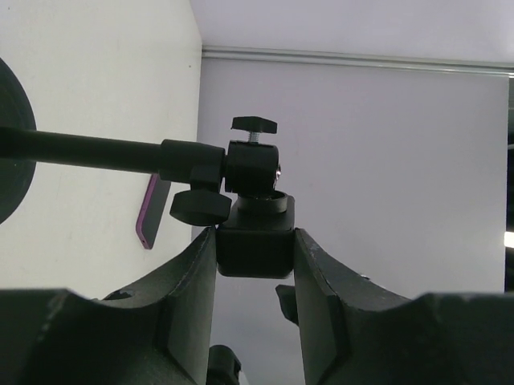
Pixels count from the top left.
Do you need to move left to be aligned with the phone seen at (157, 190)? Write 1 for yes and 0 for no.
1
How far forward must the end effector still travel before its fingertips come level with the phone seen at (157, 190)? Report lengths in mm. A rough figure will do.
roughly 247 mm
